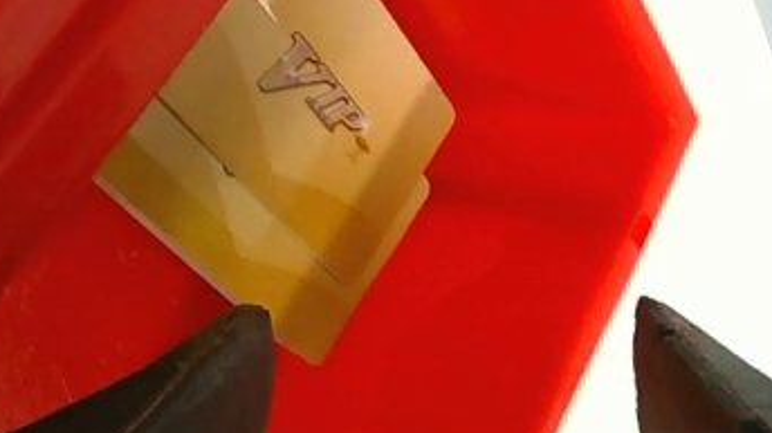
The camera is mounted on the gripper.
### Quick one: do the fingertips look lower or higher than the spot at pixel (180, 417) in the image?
Higher.

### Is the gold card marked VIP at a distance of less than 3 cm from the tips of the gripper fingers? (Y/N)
N.

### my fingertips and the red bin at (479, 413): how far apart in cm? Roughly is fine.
4

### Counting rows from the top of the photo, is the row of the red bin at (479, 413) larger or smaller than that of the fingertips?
Larger.

